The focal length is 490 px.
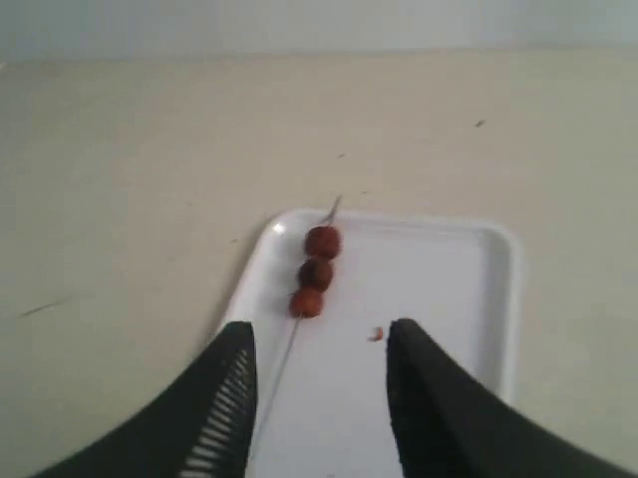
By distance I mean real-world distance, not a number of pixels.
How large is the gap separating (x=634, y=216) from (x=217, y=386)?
0.353m

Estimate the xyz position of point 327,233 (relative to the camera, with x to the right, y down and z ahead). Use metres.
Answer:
(0.008, 0.011, 0.362)

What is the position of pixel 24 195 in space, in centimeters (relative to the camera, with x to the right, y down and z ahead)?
(-29.9, -2.4, 50.6)

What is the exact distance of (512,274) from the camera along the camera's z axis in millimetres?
329

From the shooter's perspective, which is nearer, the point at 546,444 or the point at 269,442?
the point at 546,444

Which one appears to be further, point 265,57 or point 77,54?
point 77,54

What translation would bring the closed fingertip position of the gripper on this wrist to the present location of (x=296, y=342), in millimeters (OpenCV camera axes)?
(-16, 50, 216)

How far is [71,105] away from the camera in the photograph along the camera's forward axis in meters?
0.604

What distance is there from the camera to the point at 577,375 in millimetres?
288

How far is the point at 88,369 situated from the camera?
1.177 feet

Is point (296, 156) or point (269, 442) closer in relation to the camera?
point (269, 442)

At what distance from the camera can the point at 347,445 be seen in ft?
0.946

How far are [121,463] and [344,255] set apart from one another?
0.313 m

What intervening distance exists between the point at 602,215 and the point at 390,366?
304 millimetres

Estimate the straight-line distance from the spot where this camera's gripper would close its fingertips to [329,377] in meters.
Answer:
0.207

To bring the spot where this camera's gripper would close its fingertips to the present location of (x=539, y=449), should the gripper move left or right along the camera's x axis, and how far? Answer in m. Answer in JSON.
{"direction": "right", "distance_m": 0.028}

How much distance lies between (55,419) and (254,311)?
15.2 centimetres

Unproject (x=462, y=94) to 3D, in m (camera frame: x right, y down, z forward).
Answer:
(0.137, -0.118, 0.466)

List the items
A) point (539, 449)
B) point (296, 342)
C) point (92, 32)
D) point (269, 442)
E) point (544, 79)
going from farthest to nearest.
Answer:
point (92, 32)
point (544, 79)
point (296, 342)
point (269, 442)
point (539, 449)

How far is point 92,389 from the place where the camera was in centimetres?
34.8

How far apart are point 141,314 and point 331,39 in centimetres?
36.0

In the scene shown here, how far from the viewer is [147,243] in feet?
1.402

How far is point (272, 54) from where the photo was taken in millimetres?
583

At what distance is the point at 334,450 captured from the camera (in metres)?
0.288

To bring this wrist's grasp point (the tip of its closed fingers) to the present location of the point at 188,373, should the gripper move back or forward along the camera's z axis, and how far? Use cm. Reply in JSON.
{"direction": "back", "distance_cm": 3.1}

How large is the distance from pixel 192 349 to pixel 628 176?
1.123ft

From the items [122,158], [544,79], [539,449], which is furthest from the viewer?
[122,158]
